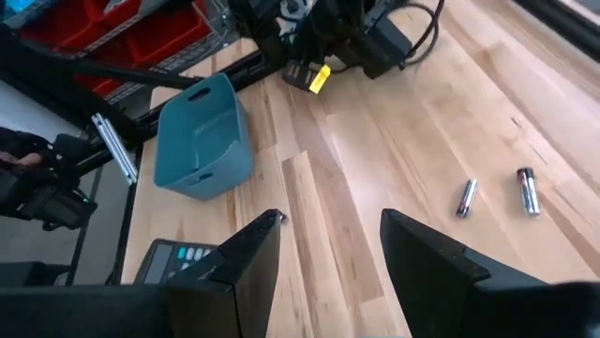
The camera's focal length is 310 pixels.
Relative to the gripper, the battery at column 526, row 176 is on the right.
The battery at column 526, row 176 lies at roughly 12.4 inches from the camera.
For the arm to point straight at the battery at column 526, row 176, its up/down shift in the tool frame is 2.4 inches down.
